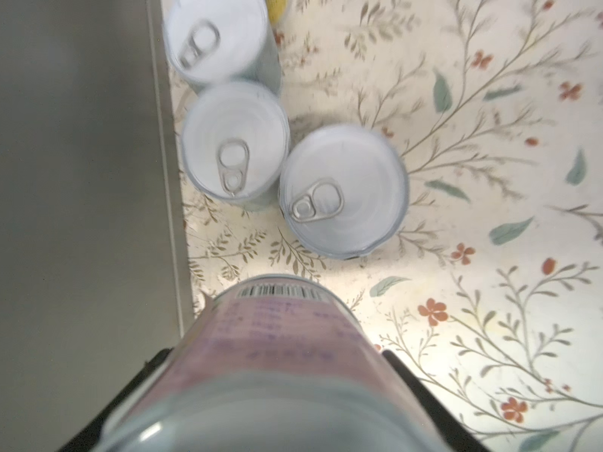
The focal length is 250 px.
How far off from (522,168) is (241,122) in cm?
20.7

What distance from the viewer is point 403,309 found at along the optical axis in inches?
8.10

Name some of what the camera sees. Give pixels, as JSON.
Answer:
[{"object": "pink can", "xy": [277, 324]}]

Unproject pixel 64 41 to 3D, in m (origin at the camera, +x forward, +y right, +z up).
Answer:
(0.128, -0.135, 0.098)

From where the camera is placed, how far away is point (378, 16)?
0.217 meters

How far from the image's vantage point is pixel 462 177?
207 millimetres

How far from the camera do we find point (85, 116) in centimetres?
13.7

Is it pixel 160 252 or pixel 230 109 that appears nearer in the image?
pixel 230 109

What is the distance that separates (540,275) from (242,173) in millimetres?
220

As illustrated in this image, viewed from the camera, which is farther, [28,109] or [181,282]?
[181,282]

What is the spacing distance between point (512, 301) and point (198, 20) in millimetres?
289

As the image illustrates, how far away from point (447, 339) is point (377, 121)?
0.167 m

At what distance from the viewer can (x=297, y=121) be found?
0.720ft

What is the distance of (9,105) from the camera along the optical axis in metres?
0.097

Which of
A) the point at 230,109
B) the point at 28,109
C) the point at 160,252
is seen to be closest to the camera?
the point at 28,109

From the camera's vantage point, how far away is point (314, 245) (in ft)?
0.508

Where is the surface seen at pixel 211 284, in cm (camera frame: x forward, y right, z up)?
(21.8, -8.0, -4.9)

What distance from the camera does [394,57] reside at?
21.5cm
